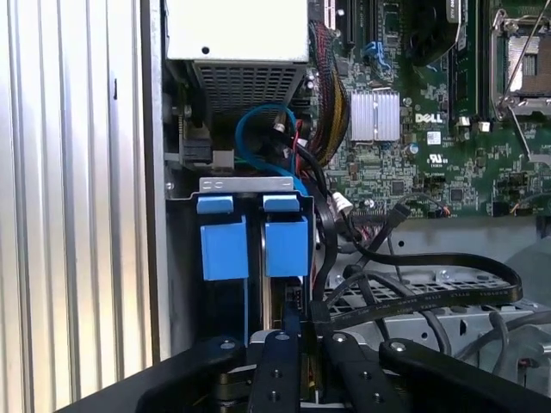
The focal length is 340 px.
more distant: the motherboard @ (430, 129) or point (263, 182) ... The motherboard @ (430, 129)
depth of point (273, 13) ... 0.148 m
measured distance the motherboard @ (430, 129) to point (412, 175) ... 0.045 m
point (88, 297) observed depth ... 0.300 m
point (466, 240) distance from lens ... 0.332 m
